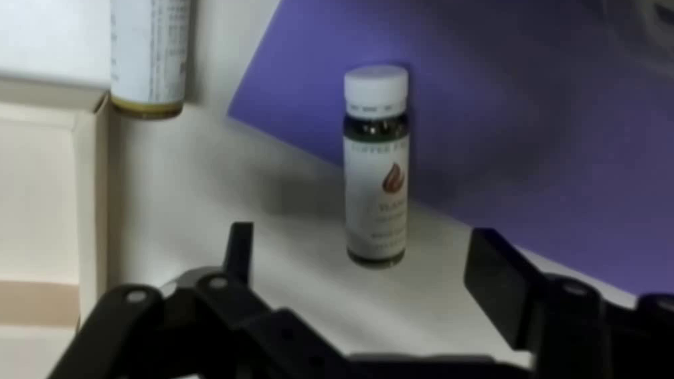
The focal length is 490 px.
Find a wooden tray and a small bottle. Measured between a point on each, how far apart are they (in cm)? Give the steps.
Wooden tray: pixel (92, 204), depth ≈ 17.7 cm
Small bottle: pixel (375, 198), depth ≈ 19.2 cm
Difference in the image plane ≈ 10.6 cm
Depth difference = 19.2 − 17.7 = 1.5 cm
Total distance = √(difference in the image plane² + depth difference²) = √(10.6² + 1.5²) = 10.7 cm
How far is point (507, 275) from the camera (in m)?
0.139
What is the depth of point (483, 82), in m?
0.190
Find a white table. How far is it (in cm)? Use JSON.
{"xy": [217, 157], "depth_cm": 19.5}
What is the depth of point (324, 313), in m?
0.240
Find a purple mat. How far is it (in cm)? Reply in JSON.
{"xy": [478, 104], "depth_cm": 19.4}
